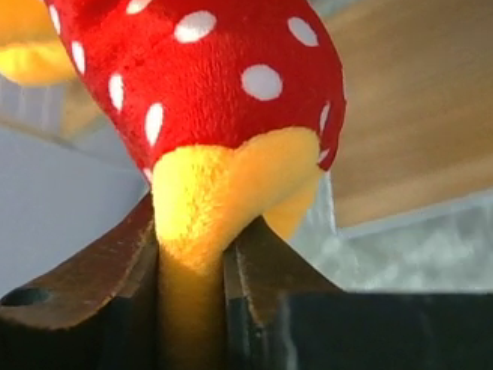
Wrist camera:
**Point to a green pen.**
green pen not found

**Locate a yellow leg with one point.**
[191, 208]

